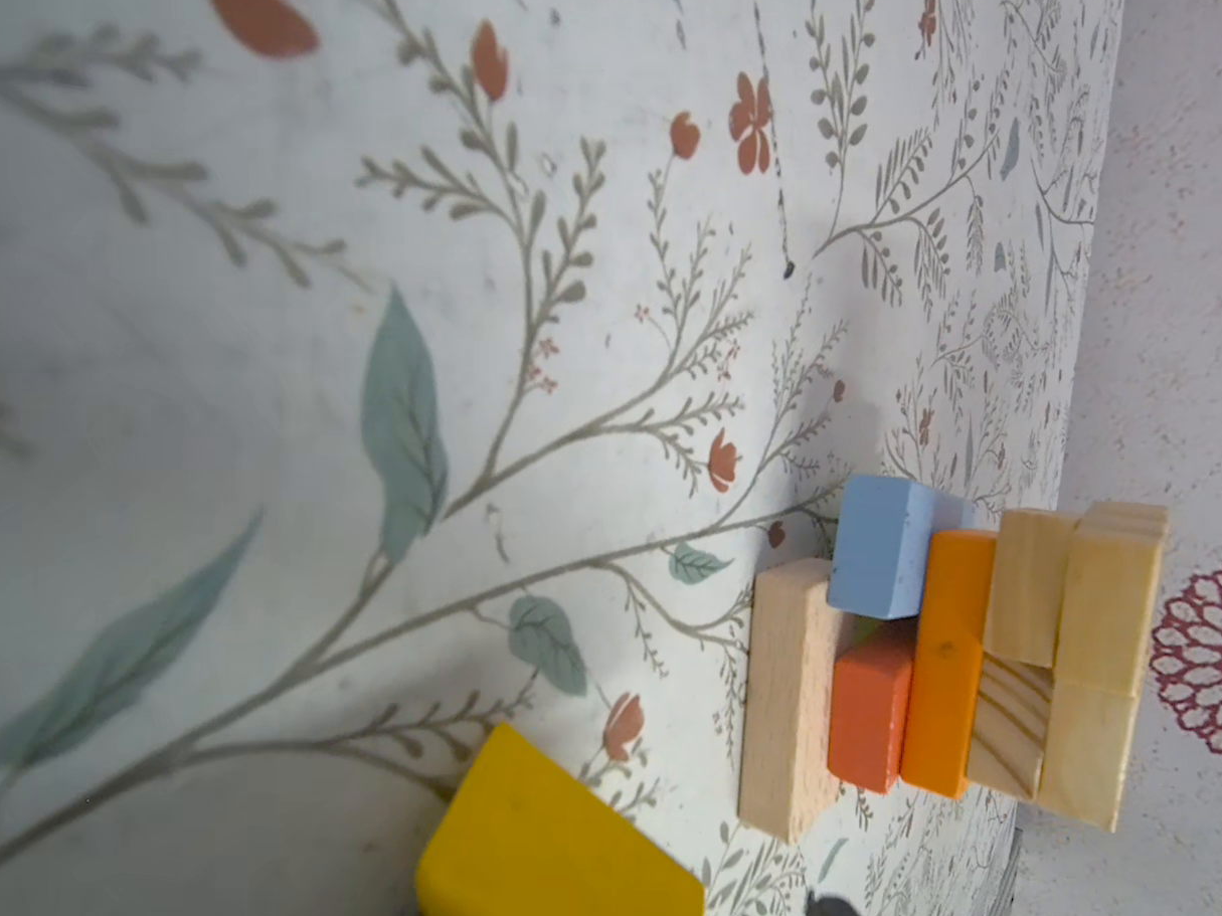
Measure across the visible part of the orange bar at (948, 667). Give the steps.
Real size: about 5.9 cm
Edge pixels: (930, 792), (968, 531)
Size in the image = sqrt((968 - 930)^2 + (792 - 531)^2) = 264 px
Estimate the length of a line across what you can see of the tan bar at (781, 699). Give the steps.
Real size: about 2.0 cm
Edge pixels: (745, 698), (829, 702)
Size in the image = sqrt((829 - 745)^2 + (702 - 698)^2) = 84 px
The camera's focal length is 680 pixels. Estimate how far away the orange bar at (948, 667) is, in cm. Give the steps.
Distance from the camera = focal length * real size / size in the image = 680 * 5.9 / 264 = 15.2 cm
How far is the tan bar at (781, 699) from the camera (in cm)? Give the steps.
Distance from the camera = focal length * real size / size in the image = 680 * 2.0 / 84 = 16.2 cm
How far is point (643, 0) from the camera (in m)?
0.104
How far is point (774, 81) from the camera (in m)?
0.135
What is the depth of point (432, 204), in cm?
8.1
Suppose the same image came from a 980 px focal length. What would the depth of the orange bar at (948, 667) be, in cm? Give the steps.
Distance from the camera = focal length * real size / size in the image = 980 * 5.9 / 264 = 21.9 cm
